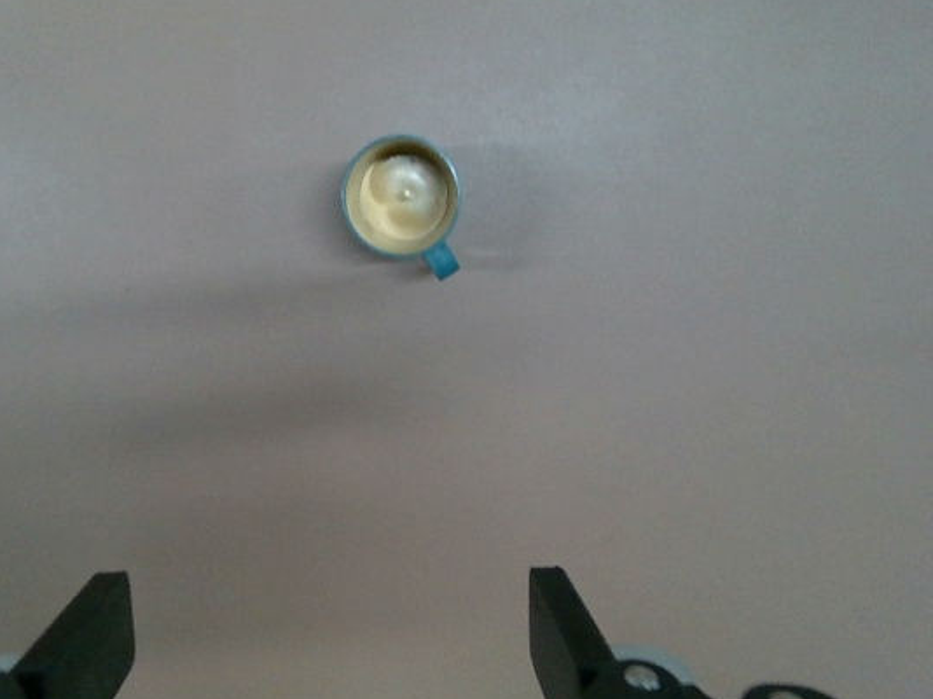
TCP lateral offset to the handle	0.064m to the right
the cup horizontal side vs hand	right
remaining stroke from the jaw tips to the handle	0.381m
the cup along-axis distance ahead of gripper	0.411m
